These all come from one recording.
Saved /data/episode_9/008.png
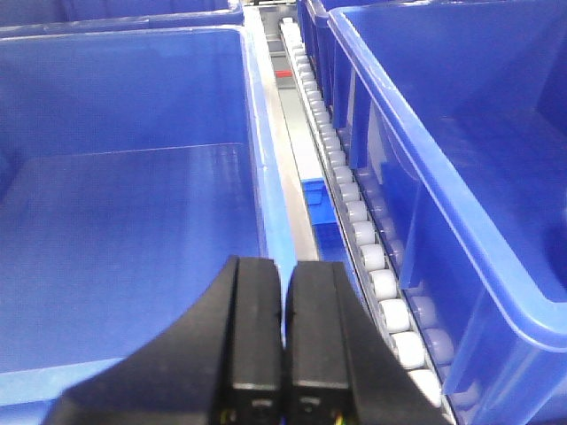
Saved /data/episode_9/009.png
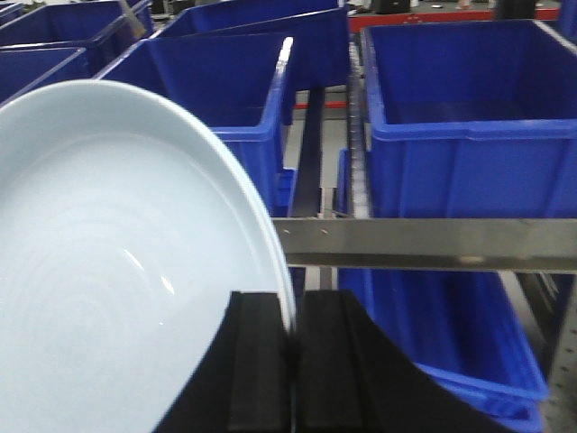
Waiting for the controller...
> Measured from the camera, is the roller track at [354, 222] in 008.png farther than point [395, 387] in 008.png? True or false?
True
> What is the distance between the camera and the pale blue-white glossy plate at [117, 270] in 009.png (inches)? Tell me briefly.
It's roughly 6.6 inches from the lens.
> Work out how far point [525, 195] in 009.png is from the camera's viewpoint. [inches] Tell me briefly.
Around 23.3 inches.
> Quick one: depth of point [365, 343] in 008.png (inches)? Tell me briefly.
Maybe 3.4 inches.
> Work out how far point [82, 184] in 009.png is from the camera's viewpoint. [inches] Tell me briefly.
Around 6.8 inches.
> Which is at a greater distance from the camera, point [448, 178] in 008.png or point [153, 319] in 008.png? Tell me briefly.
It's point [153, 319] in 008.png.
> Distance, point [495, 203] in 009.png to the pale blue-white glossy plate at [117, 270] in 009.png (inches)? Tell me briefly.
Just about 21.8 inches.
